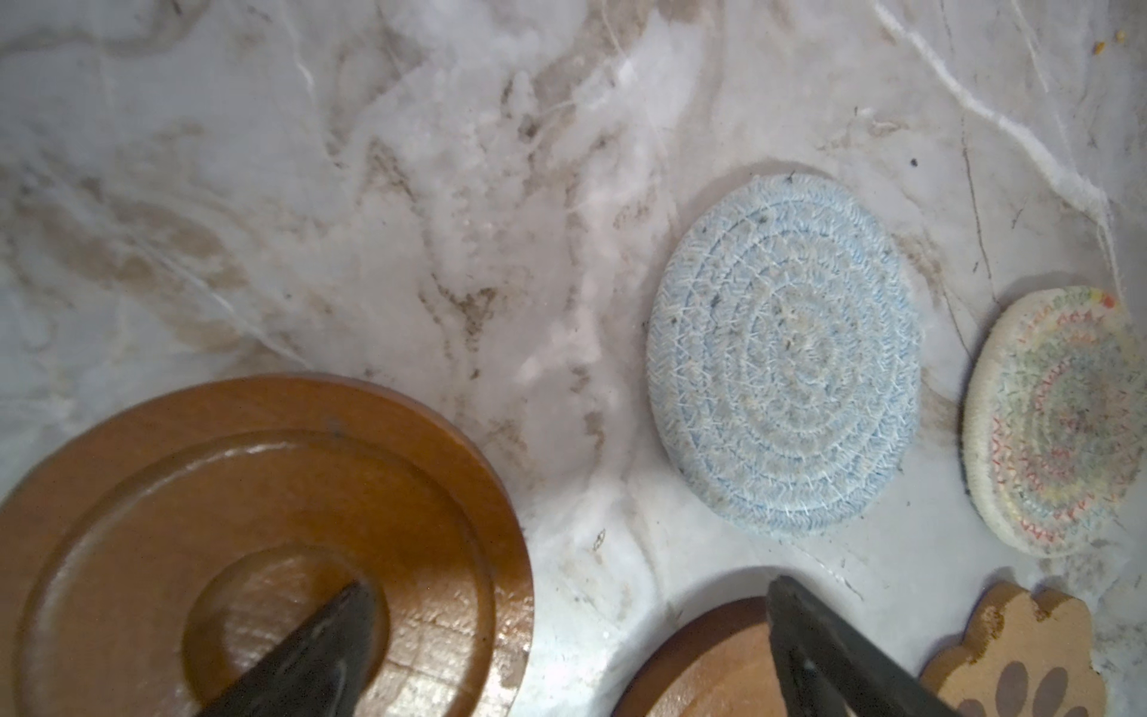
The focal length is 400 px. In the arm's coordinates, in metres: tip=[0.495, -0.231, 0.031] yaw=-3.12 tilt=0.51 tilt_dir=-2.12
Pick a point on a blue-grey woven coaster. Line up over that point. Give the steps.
Blue-grey woven coaster: pixel (782, 354)
Where the gripper would land: (542, 570)
Error right in the image ≈ 0.077 m
Error up in the image ≈ 0.056 m
Image right, in the arm's axes = (cos(yaw), sin(yaw)) = (cos(-3.12), sin(-3.12)) = (-1.000, -0.022)
Image up, in the arm's axes = (-sin(yaw), cos(yaw)) = (0.022, -1.000)
Move = error right × image right + error up × image up = 0.077 × (-1.000, -0.022) + 0.056 × (0.022, -1.000) = (-0.076, -0.058) m
Goal = tip + move = (0.495, -0.231) + (-0.076, -0.058) = (0.419, -0.289) m
Distance to move = √((-0.076)² + (-0.058)²) = 0.096 m
Lined up before moving (within 0.02 m)? 0.096 ≥ 0.02, so no
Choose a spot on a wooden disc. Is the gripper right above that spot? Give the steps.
Wooden disc: pixel (189, 529)
Where the gripper would land: (542, 570)
Error right in the image ≈ -0.078 m
Error up in the image ≈ 0.023 m
Image right, in the arm's axes = (cos(yaw), sin(yaw)) = (cos(-3.12), sin(-3.12)) = (-1.000, -0.022)
Image up, in the arm's axes = (-sin(yaw), cos(yaw)) = (0.022, -1.000)
Move = error right × image right + error up × image up = -0.078 × (-1.000, -0.022) + 0.023 × (0.022, -1.000) = (0.079, -0.021) m
Goal = tip + move = (0.495, -0.231) + (0.079, -0.021) = (0.574, -0.252) m
Distance to move = √(0.079² + (-0.021)²) = 0.082 m
Lined up (within 0.02 m)? 0.082 ≥ 0.02, so no
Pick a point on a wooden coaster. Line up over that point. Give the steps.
Wooden coaster: pixel (1017, 668)
Where the gripper would land: (542, 570)
Error right in the image ≈ 0.197 m
Error up in the image ≈ -0.062 m
Image right, in the arm's axes = (cos(yaw), sin(yaw)) = (cos(-3.12), sin(-3.12)) = (-1.000, -0.022)
Image up, in the arm's axes = (-sin(yaw), cos(yaw)) = (0.022, -1.000)
Move = error right × image right + error up × image up = 0.197 × (-1.000, -0.022) + (-0.062) × (0.022, -1.000) = (-0.198, 0.058) m
Goal = tip + move = (0.495, -0.231) + (-0.198, 0.058) = (0.297, -0.173) m
Distance to move = √((-0.198)² + 0.058²) = 0.206 m
Lined up before moving (within 0.02 m)? 0.206 ≥ 0.02, so no
